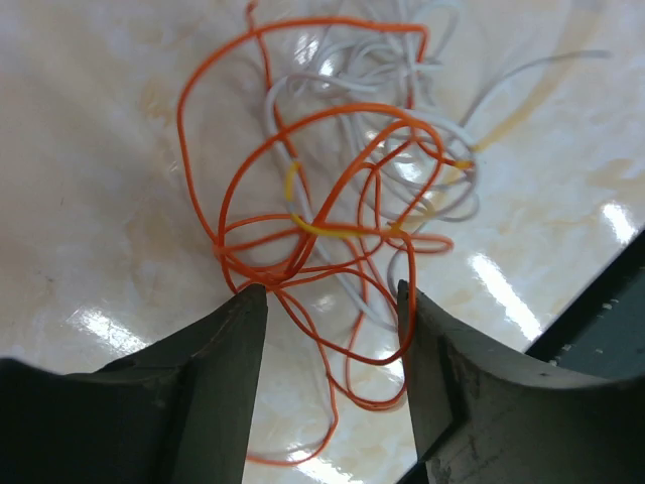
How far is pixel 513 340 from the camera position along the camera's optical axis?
0.686ft

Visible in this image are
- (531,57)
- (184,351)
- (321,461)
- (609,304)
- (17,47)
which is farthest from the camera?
(609,304)

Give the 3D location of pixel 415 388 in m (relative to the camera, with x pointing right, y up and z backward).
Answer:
(0.024, -0.040, -0.109)

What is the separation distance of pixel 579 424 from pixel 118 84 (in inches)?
5.96

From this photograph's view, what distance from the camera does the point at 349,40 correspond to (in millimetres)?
149

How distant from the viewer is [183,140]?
14.1cm

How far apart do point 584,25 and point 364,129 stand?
0.11m

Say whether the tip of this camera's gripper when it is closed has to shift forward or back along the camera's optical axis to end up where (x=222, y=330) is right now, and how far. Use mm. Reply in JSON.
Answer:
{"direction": "back", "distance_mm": 52}

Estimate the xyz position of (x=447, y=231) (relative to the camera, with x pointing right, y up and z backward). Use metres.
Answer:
(0.055, 0.005, -0.181)

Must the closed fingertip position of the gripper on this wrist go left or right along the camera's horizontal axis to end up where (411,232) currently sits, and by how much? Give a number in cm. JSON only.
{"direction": "right", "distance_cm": 3.7}

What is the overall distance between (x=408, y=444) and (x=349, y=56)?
0.620ft

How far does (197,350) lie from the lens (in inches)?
3.32

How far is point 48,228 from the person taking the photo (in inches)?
5.36

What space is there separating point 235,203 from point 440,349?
9.7 centimetres

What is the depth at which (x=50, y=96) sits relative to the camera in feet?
0.42

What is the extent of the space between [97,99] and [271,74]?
0.06 meters

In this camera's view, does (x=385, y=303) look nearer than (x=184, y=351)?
No

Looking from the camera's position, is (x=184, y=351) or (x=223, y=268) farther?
(x=223, y=268)

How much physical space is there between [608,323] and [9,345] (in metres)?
0.29

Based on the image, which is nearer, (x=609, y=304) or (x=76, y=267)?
(x=76, y=267)

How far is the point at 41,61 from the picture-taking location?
12.4 centimetres

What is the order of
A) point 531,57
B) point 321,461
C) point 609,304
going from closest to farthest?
1. point 531,57
2. point 321,461
3. point 609,304

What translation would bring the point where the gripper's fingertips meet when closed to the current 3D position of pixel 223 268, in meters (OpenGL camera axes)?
(-0.042, 0.009, -0.007)

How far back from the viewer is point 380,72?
155mm

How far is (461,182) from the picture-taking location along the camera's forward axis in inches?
6.96

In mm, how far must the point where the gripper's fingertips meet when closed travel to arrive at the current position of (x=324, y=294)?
23

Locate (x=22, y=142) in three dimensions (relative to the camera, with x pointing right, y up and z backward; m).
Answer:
(-0.100, 0.033, -0.128)
